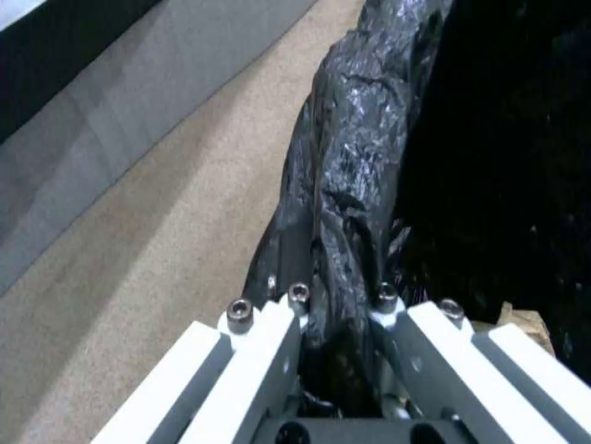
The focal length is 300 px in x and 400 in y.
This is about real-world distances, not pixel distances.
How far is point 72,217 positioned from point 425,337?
1.766 ft

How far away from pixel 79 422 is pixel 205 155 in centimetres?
34.2

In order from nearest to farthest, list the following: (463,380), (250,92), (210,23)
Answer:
1. (463,380)
2. (210,23)
3. (250,92)

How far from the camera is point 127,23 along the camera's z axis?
1.256ft

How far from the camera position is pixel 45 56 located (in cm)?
29.2

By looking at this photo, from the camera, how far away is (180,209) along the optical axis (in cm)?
49.2

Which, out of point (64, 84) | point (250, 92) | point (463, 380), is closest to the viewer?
point (463, 380)

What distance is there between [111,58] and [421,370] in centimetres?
47.8

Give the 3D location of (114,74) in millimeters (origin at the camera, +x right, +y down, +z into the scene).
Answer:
(-257, -156, 418)

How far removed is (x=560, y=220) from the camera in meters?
0.18

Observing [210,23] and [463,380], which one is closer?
[463,380]

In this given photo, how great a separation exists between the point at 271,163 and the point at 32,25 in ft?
1.12

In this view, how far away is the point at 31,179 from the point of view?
38.5cm

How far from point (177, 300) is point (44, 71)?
0.821ft

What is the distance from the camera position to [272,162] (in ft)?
1.79

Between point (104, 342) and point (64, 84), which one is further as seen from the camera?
point (104, 342)

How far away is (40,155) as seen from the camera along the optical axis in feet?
1.25

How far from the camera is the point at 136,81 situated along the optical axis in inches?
17.82

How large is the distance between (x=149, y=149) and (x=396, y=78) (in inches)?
20.31

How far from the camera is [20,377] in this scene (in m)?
0.37

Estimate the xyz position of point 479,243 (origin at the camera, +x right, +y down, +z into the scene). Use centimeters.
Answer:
(13.9, 1.2, 22.7)

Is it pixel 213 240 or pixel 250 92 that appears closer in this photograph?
pixel 213 240

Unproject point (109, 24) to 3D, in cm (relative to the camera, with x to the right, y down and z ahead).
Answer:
(-22.4, -17.8, 35.5)
